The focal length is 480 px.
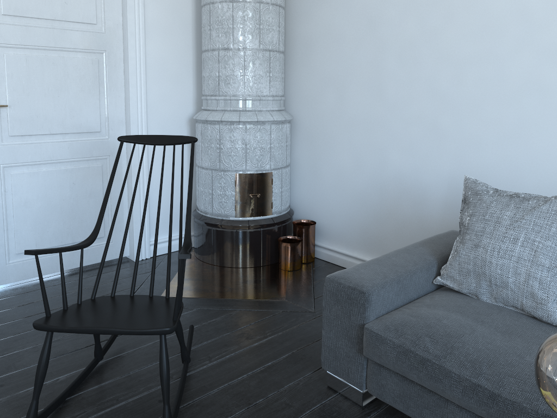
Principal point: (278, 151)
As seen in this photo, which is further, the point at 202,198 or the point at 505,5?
the point at 202,198

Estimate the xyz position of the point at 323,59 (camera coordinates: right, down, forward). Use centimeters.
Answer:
(32, -65, 339)

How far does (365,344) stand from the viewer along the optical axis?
5.80 ft

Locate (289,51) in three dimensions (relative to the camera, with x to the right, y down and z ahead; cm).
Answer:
(8, -76, 365)

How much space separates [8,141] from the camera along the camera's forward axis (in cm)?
291

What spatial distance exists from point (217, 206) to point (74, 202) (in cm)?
95

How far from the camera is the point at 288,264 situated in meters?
3.29

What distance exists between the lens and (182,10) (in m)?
3.55

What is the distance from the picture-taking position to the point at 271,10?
3.29 metres

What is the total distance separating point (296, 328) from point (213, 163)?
1305 millimetres

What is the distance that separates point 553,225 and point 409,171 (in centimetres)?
115

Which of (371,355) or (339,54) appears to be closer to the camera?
(371,355)

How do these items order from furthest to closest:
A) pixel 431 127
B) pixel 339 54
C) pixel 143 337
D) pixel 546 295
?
pixel 339 54
pixel 431 127
pixel 143 337
pixel 546 295

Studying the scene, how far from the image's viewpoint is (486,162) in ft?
8.47

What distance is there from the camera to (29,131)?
2.98m

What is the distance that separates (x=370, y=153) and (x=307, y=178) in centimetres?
62

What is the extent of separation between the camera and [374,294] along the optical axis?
1.81 m

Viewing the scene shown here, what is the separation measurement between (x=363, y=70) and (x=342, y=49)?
0.76 ft

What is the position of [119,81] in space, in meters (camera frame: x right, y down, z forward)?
(-1.10, -0.49, 3.34)

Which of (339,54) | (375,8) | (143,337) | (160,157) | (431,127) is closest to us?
(143,337)

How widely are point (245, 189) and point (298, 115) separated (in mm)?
732

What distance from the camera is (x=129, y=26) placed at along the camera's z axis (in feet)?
10.7
